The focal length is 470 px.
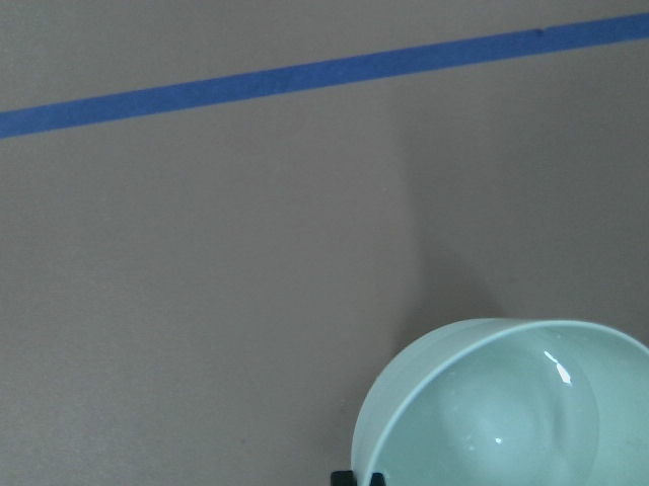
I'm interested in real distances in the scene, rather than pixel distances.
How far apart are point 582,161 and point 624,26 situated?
5.5 centimetres

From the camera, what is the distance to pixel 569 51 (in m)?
0.19

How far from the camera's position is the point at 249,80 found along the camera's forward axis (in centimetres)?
18.6

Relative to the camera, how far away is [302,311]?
19.9 cm

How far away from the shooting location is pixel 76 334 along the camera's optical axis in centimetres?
19.7

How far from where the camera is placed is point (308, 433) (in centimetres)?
20.6

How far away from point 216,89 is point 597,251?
0.17 m

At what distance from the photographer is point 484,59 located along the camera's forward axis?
0.615 feet

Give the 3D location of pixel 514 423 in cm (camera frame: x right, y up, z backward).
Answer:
(7.9, -7.5, -19.6)

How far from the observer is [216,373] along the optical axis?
20.1 cm

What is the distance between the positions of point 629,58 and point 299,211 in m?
0.15

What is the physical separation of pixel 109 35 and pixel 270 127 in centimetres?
7.1

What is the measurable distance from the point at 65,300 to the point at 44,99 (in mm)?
81

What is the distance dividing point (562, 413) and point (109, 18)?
0.24 metres

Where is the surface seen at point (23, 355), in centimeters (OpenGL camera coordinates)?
(-12.7, -4.7, -19.8)

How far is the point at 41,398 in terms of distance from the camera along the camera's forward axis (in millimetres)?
201

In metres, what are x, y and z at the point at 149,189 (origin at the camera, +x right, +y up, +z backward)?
(-0.071, 0.022, -0.191)

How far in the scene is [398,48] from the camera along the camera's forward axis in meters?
0.19
